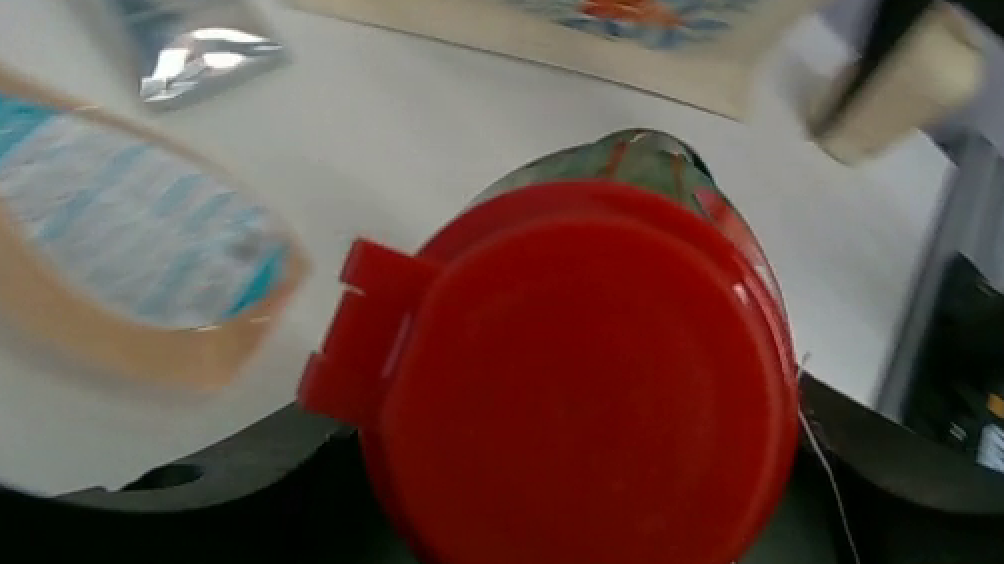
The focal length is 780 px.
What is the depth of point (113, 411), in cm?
29.0
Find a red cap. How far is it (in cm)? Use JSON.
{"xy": [581, 399], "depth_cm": 7.0}
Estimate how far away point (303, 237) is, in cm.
36.2
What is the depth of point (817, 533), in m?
0.080
